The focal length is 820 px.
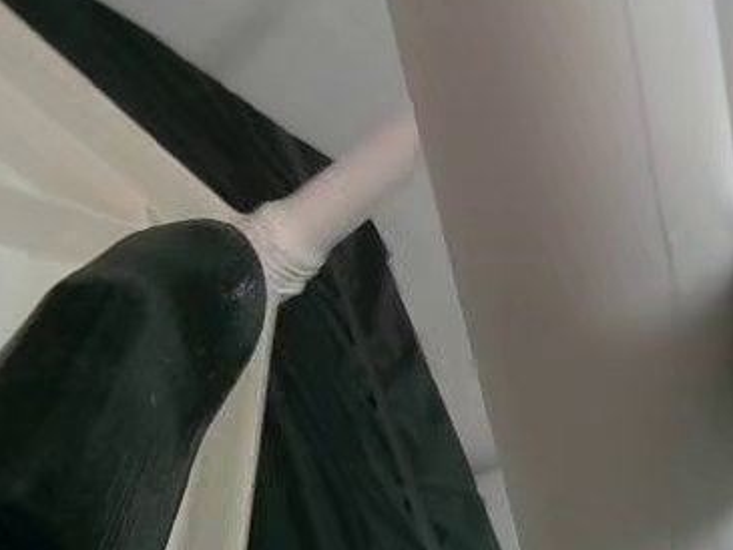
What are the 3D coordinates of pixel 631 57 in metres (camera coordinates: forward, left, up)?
(0.074, -0.025, 0.021)

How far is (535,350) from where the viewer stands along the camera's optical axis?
0.278 ft

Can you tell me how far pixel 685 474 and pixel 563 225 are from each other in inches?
1.21

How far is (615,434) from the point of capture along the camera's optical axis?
0.085 metres

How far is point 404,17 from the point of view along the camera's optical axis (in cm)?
8.0

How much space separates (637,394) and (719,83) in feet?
0.110

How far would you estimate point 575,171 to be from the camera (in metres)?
0.077

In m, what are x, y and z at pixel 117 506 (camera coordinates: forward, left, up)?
(0.066, 0.019, -0.018)

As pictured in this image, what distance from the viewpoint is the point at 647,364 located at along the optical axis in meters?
0.082

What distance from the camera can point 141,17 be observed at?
55.6 cm

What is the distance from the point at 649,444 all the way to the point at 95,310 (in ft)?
0.184

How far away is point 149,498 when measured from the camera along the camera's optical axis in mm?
71

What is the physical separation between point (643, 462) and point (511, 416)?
0.015 meters

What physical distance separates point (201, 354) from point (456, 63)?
0.038 m

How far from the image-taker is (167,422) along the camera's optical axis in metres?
0.074

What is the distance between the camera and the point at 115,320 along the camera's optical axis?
0.238 feet

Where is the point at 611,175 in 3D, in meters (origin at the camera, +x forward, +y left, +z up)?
(0.076, -0.023, 0.009)
